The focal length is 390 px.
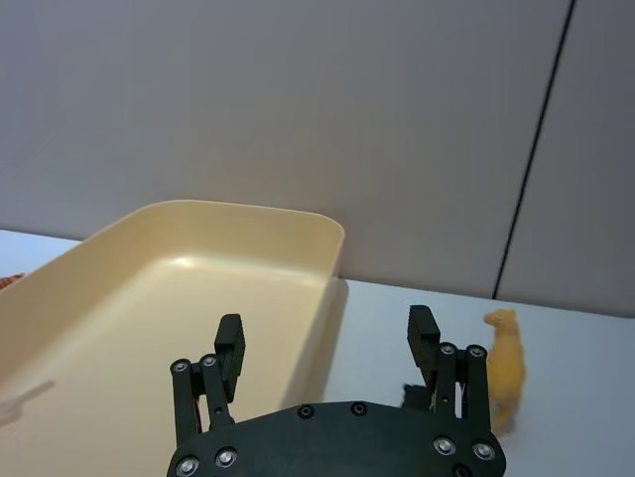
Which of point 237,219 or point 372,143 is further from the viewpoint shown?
point 237,219

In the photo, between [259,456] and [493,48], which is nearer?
[259,456]

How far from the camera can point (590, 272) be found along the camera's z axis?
1.423ft

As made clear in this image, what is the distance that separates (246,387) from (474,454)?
0.268 metres

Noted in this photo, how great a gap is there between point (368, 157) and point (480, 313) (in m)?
0.215

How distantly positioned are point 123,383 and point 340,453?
30.1cm

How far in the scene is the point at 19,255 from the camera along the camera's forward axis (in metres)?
0.514

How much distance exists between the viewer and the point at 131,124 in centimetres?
46.2

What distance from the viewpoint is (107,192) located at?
0.511 meters

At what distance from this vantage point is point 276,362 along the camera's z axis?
1.194ft

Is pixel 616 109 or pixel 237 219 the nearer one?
pixel 616 109

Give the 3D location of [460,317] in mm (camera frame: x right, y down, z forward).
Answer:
(156, 87, 430)

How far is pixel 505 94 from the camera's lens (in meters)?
0.377

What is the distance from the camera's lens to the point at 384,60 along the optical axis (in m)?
0.382

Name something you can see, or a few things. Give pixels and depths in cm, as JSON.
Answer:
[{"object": "yellow toy", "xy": [505, 368], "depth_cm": 29.1}]

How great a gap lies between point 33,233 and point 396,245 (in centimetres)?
52.0

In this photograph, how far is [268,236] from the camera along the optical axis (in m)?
0.475

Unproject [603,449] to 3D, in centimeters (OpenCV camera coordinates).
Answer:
(22.1, 16.4, 30.1)
